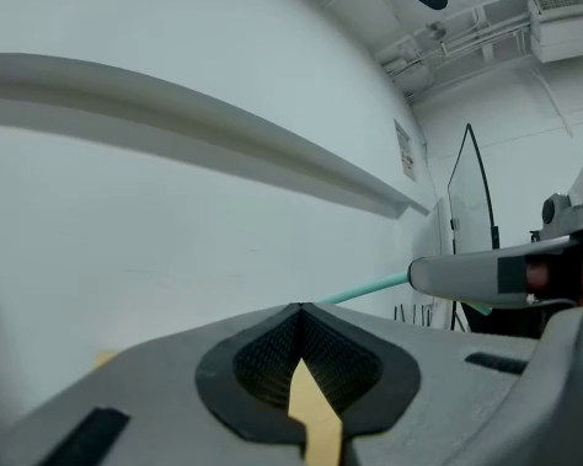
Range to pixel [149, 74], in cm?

Approximately 31.7 cm.

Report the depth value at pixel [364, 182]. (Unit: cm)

Roughly 108.3 cm.

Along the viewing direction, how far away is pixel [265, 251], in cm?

71.1 cm.

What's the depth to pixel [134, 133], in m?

Roughly 0.433 m from the viewpoint.

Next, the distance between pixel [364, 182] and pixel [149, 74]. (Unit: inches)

Close to 45.0 in.

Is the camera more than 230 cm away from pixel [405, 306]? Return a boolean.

False

